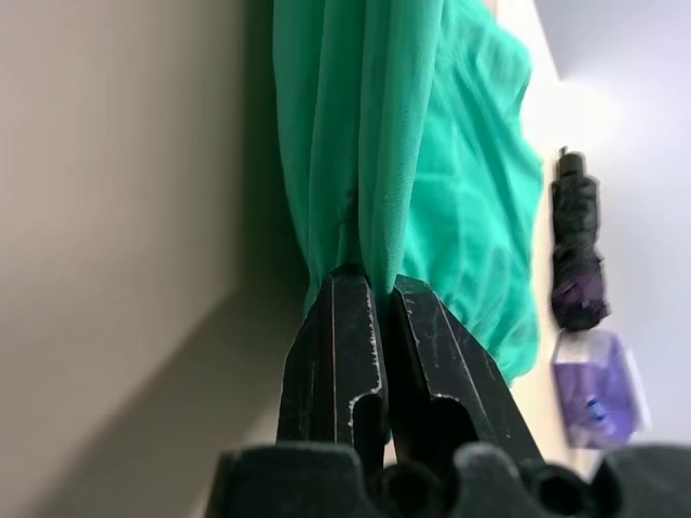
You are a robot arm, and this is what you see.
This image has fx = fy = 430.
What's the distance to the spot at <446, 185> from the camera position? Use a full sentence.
The spot at <446, 185> sits 12.6 cm from the camera.
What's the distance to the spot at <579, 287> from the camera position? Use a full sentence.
The spot at <579, 287> sits 51.2 cm from the camera.
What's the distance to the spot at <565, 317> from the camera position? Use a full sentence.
The spot at <565, 317> sits 52.3 cm from the camera.
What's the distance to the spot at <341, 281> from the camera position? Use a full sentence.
The spot at <341, 281> sits 7.6 cm from the camera.
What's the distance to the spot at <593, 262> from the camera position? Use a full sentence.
The spot at <593, 262> sits 53.8 cm from the camera.
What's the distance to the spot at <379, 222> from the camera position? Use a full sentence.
The spot at <379, 222> sits 7.8 cm from the camera.
